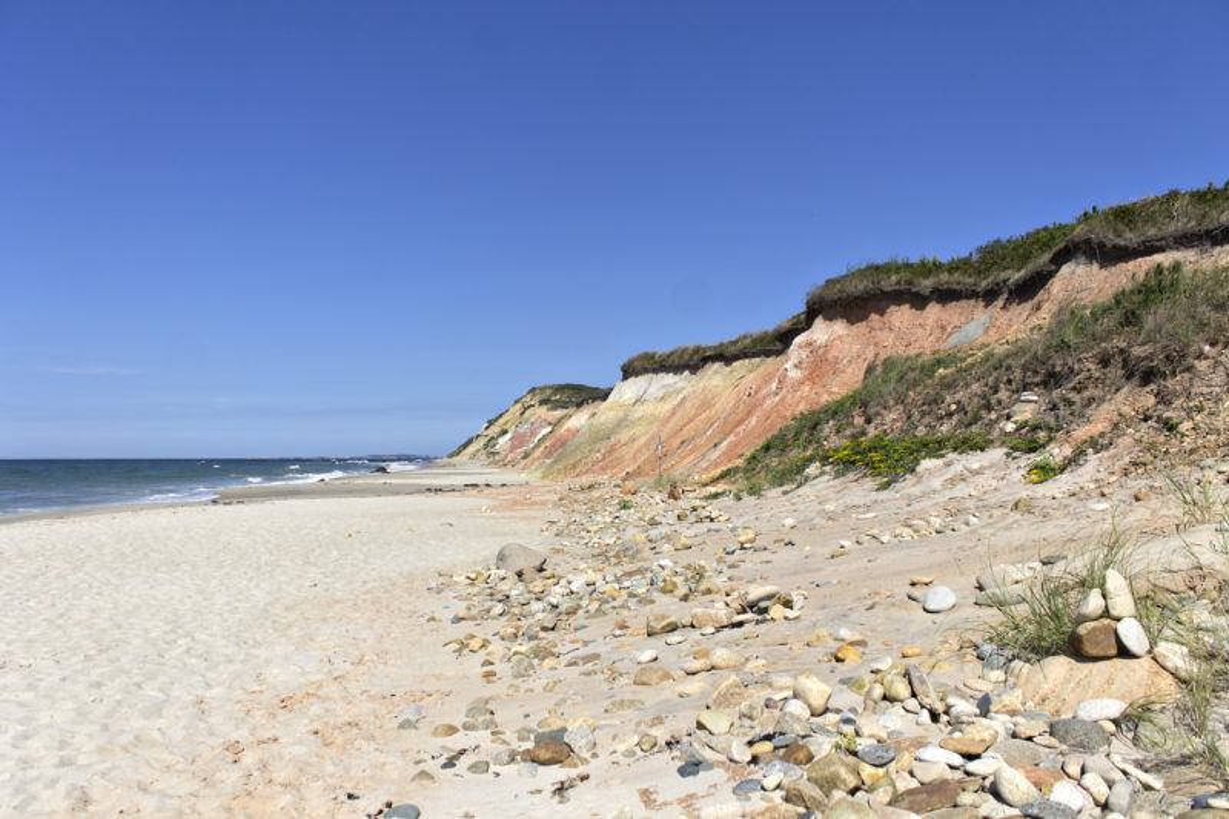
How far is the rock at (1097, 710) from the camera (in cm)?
340.4
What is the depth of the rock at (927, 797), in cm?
302.5
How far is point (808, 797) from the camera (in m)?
3.23
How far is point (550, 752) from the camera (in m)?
4.44
